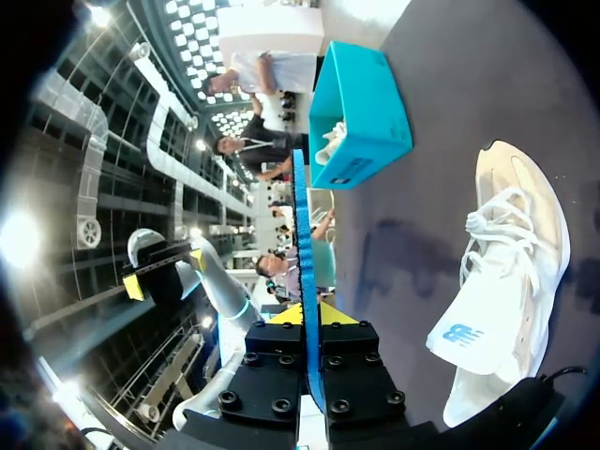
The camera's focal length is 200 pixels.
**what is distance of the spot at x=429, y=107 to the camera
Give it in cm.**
25 centimetres

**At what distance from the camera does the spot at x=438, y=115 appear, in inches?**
9 inches

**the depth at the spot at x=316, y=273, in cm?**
138 centimetres

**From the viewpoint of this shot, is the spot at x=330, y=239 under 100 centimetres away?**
no

